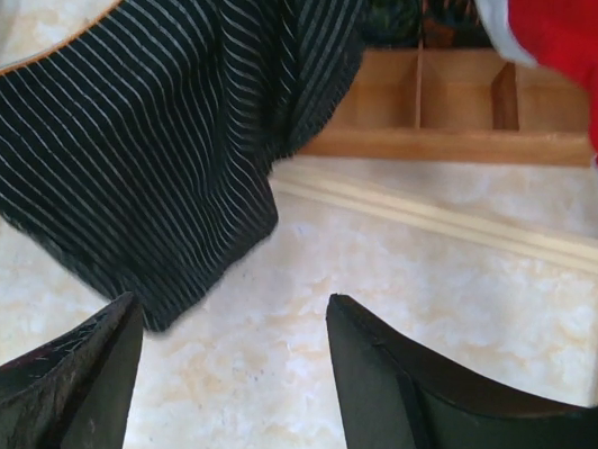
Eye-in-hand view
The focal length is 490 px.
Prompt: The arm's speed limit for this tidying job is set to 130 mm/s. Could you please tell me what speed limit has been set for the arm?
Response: The arm's speed limit is set to 130 mm/s.

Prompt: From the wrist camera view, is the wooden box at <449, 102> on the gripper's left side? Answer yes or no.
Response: No.

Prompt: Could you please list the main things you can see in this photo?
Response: Striped dark cloth, wooden compartment box, wooden strips, red fabric, gripper fingers

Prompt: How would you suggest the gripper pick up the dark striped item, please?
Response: Gently pinch a raised fold of it and lift slowly so it doesn't snag on anything nearby.

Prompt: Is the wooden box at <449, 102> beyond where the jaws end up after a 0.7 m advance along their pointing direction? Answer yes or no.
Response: No.

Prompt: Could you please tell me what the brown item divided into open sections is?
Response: A wooden box with compartments

